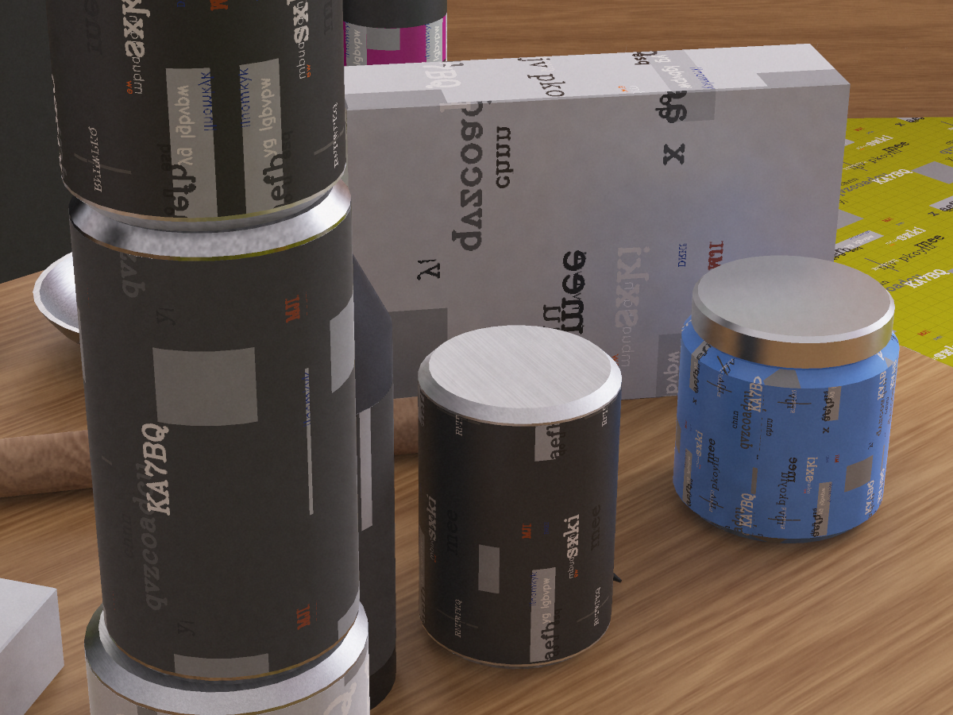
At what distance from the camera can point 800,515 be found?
83.8 centimetres

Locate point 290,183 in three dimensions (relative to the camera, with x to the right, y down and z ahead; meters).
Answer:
(-0.041, -0.039, 0.461)

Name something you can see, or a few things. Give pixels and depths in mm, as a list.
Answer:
- box (585, 191): 909 mm

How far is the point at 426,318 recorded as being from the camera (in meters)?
0.924

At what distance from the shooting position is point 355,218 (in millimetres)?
896

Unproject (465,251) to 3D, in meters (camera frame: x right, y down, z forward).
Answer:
(-0.005, -0.047, 0.912)

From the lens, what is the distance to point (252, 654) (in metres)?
0.508

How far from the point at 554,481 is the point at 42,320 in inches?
15.42

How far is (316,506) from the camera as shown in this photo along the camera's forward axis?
1.641 feet

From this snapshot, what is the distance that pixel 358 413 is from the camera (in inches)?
27.16

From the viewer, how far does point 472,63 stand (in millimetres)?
926

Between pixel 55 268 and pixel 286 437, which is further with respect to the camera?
pixel 55 268

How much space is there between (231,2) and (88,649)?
7.31 inches

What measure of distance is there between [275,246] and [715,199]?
0.485 m

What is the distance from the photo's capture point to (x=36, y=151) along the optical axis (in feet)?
4.883

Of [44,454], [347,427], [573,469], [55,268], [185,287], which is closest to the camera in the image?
[185,287]

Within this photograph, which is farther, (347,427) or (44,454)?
(44,454)

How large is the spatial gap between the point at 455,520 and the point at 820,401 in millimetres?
164
